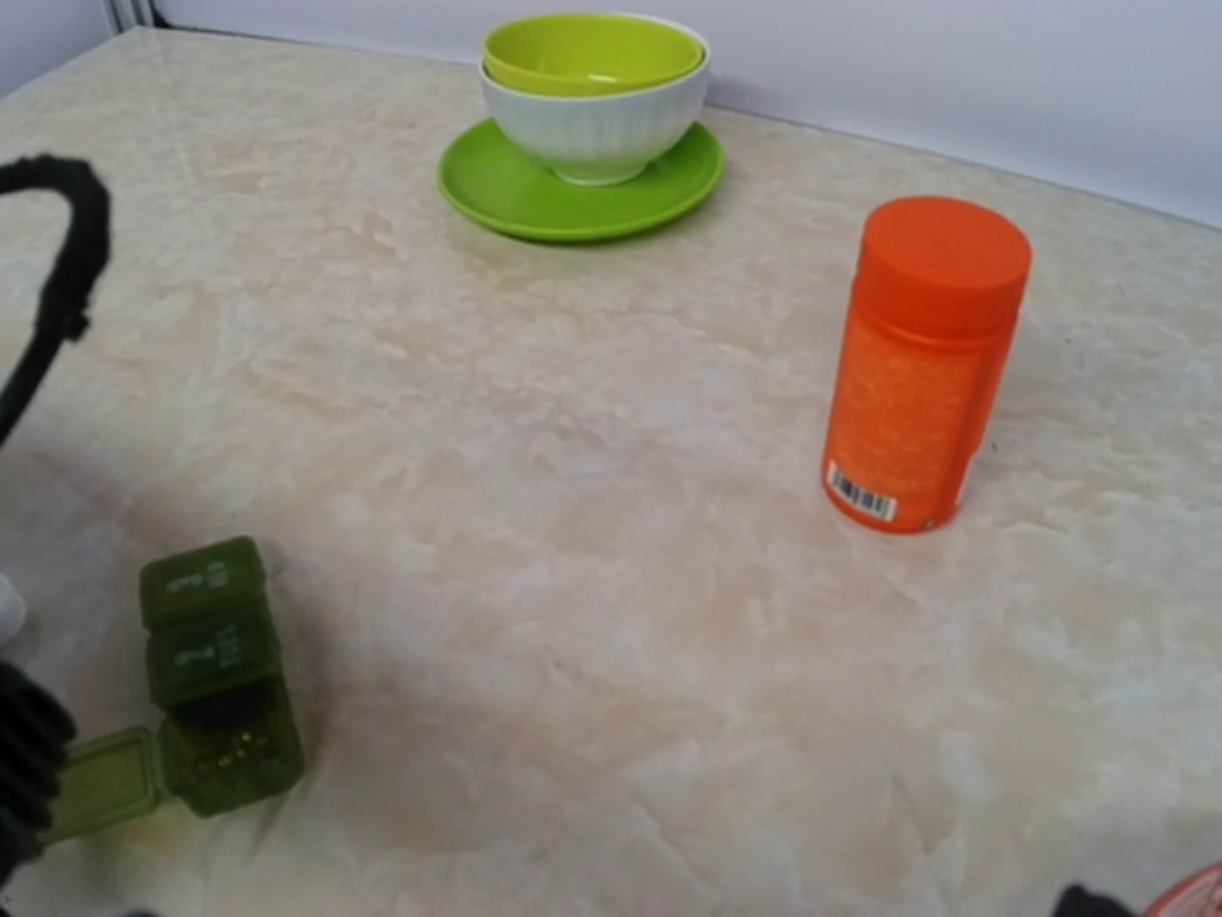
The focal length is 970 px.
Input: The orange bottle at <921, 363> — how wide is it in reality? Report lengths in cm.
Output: The estimated width of the orange bottle at <921, 363> is 5.0cm.
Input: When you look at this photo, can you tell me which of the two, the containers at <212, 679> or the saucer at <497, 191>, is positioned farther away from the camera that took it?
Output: Of the containers at <212, 679> and the saucer at <497, 191>, the one with the larger depth is the saucer.
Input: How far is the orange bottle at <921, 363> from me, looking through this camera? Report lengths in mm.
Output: From where the picture was taken, the orange bottle at <921, 363> is about 280mm away.
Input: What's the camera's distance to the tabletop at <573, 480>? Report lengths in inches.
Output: The tabletop at <573, 480> sits 14.2in from the camera.
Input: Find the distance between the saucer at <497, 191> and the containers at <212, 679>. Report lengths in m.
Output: The estimated distance from the containers at <212, 679> to the saucer at <497, 191> is 0.315m.
